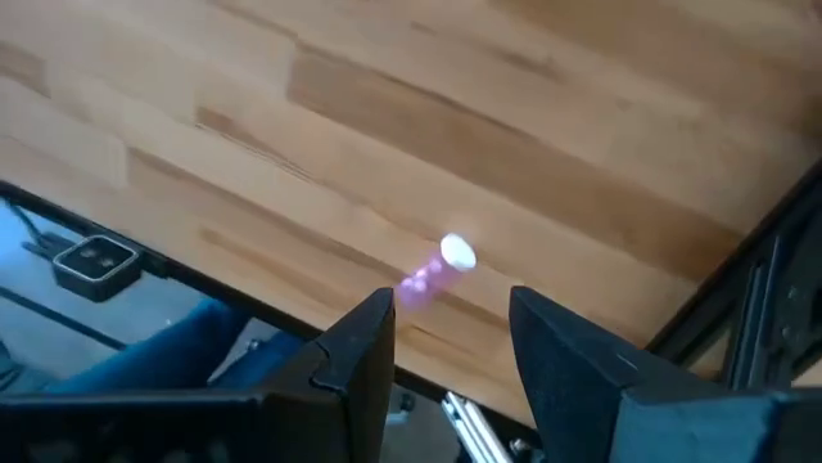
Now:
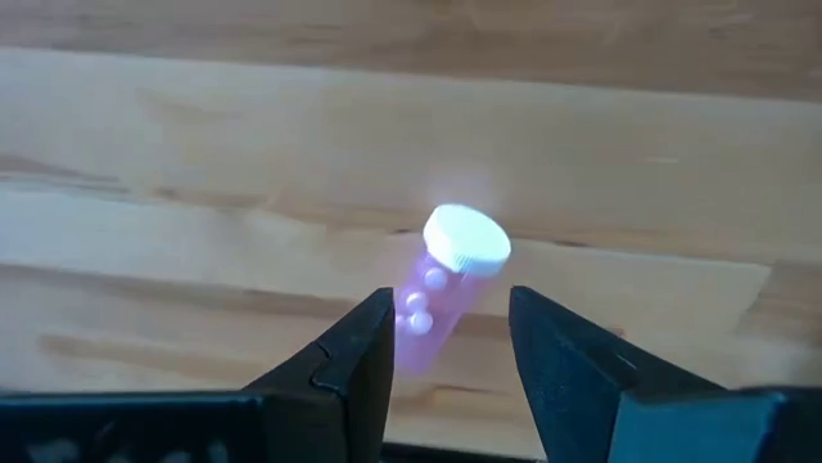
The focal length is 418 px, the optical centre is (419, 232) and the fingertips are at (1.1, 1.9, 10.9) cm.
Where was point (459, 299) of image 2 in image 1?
[444, 280]
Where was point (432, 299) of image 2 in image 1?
[430, 277]
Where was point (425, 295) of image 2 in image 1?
[428, 274]
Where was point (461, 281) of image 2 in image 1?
[448, 271]
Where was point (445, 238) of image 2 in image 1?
[448, 249]
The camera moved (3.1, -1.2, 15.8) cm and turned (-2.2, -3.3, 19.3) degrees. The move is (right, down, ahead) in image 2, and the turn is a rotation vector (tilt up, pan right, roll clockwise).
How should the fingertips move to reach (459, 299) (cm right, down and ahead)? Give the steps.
Match in image 1: (444, 280)
Lens distortion: small
With the camera's turn undone = (444, 280) rotated by (2.2, 3.3, -19.3) degrees = (480, 249)
Disparity in y = 249 - 299 = -50 px
Pixels from centre = 249 - 232 = 17 px
Depth = (focal length · move down - pixels from centre · move ahead) / disparity = (418 · (-1.2) - 17 · 15.8) / (-50) = (-501.6 - 268.6) / (-50) = -770.2 / (-50) = 15.4 cm
Right of the camera = (x - centre x) · depth / focal length = (459 - 419) · 15.4 / 418 = 1.5 cm
Down from the camera = (y - centre y) · depth / focal length = (299 - 232) · 15.4 / 418 = 2.5 cm
Offset = (right, down, depth) - fingertips = (1.5, 2.5, 15.4) - (1.1, 1.9, 10.9) = (0.4, 0.6, 4.5) cm
Is that point where the fingertips would close? no
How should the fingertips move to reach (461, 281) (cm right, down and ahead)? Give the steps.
Match in image 1: (448, 271)
Lens distortion: small
With the camera's turn undone = (448, 271) rotated by (2.2, 3.3, -19.3) degrees = (480, 240)
Disparity in y = 240 - 281 = -41 px
Pixels from centre = 240 - 232 = 8 px
Depth = (focal length · move down - pixels from centre · move ahead) / disparity = (418 · (-1.2) - 8 · 15.8) / (-41) = (-501.6 - 126.4) / (-41) = -628 / (-41) = 15.3 cm
Right of the camera = (x - centre x) · depth / focal length = (461 - 419) · 15.3 / 418 = 1.5 cm
Down from the camera = (y - centre y) · depth / focal length = (281 - 232) · 15.3 / 418 = 1.8 cm
Offset = (right, down, depth) - fingertips = (1.5, 1.8, 15.3) - (1.1, 1.9, 10.9) = (0.4, -0.1, 4.4) cm
Is that point where the fingertips would close? no
